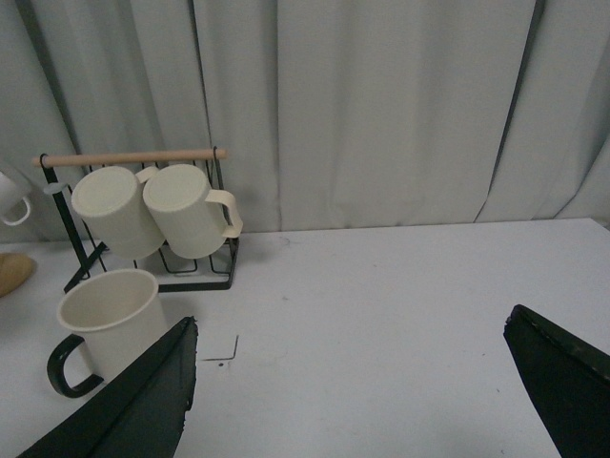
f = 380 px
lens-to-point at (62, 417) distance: 0.366 metres
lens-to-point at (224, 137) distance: 0.539 metres
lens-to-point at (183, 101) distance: 0.503 metres
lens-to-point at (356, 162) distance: 0.586 metres
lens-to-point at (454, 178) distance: 0.613 metres
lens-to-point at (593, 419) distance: 0.073 metres
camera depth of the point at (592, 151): 0.598 metres
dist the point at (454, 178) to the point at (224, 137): 0.366 metres
